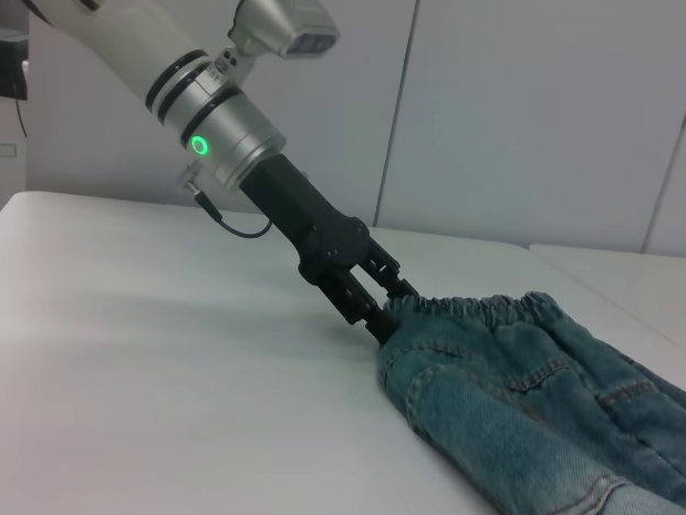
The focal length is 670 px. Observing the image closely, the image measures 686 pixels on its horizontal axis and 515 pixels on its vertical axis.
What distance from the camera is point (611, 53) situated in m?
0.808

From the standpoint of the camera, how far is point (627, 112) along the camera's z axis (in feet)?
2.759

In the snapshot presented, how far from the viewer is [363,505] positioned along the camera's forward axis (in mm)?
319

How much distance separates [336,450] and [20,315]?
0.773 ft

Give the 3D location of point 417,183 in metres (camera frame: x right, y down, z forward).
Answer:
(0.093, -0.093, 0.837)

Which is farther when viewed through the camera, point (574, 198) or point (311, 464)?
point (574, 198)

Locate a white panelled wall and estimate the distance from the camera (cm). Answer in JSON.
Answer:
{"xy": [520, 116], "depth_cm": 82.0}

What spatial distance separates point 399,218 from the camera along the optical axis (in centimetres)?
85.3

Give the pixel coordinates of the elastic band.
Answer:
(465, 309)

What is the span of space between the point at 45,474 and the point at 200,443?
73 millimetres

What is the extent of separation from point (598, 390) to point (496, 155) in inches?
19.13

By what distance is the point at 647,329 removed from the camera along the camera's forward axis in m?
0.633

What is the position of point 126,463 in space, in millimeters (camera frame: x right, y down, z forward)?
(-102, 97, 320)

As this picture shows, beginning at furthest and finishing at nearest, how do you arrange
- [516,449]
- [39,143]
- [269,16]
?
[39,143] > [269,16] > [516,449]

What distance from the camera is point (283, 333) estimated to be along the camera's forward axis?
490 millimetres

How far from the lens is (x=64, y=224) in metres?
0.649

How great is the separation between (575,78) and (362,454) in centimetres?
61.8

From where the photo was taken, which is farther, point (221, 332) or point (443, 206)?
point (443, 206)

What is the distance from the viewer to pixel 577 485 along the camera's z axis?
285mm
